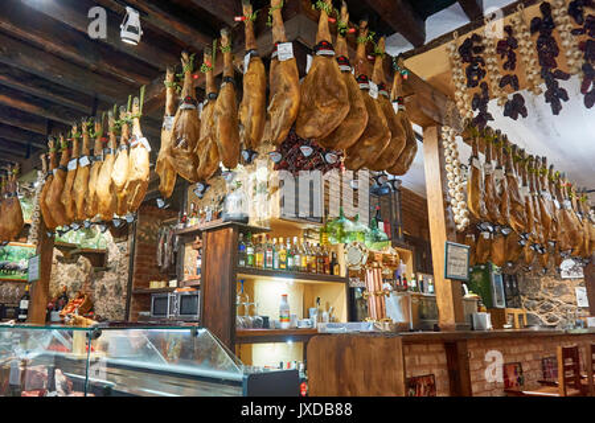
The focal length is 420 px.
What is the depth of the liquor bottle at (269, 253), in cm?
463.7
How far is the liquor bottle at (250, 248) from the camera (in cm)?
450.6
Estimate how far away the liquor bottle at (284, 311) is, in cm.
462.9
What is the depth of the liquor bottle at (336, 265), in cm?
530.9
